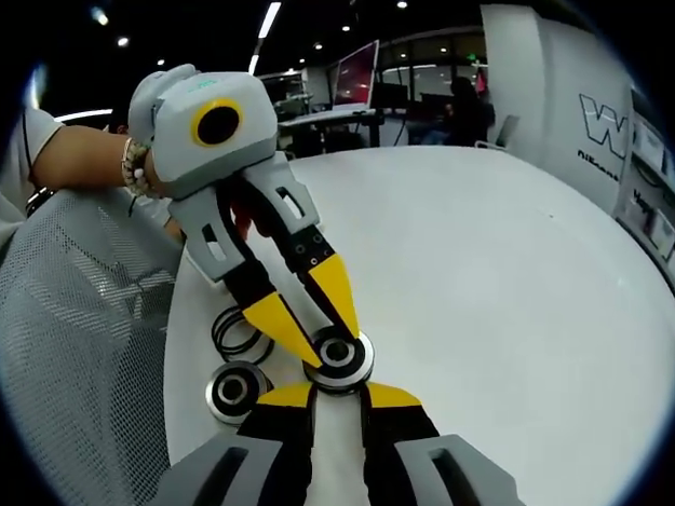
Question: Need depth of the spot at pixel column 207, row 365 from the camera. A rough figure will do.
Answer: 13 cm.

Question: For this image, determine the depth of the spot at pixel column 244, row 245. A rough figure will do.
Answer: 13 cm.

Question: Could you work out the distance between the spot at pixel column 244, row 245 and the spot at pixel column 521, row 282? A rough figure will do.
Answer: 24 cm.

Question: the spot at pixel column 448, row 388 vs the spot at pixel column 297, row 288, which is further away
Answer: The spot at pixel column 297, row 288.

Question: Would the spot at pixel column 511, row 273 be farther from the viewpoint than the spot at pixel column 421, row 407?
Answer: Yes.

